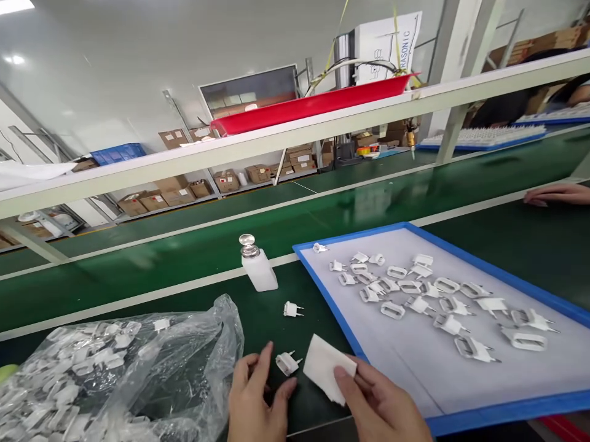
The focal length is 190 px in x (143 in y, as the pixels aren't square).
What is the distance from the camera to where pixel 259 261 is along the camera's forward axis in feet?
1.382

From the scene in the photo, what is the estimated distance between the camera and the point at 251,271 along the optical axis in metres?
0.428

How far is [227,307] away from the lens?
34.7 cm

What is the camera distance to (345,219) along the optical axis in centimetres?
211.1

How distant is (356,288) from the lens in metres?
0.462

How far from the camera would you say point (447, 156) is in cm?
114.8

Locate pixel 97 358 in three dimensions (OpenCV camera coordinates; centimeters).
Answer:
(-40.5, 38.1, 32.3)

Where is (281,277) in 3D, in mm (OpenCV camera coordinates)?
(-40, 204, 530)

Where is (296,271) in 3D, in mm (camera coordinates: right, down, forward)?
(-1, 184, 544)

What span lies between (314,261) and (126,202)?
367.7 centimetres

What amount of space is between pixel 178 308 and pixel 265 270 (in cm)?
30.1

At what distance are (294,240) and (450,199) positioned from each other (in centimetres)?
105.4

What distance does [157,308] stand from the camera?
46.7 centimetres

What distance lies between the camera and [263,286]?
0.466 m

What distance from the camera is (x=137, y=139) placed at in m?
2.439
